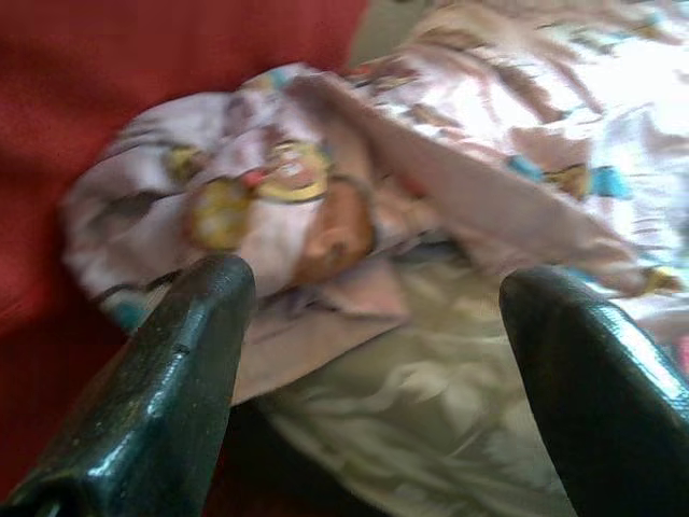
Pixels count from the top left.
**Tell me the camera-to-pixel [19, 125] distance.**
around 304 millimetres

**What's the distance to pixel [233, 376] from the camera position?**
around 91 millimetres

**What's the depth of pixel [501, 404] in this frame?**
around 346 millimetres

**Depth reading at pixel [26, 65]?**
around 288 millimetres

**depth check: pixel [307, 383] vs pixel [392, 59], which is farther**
pixel [392, 59]

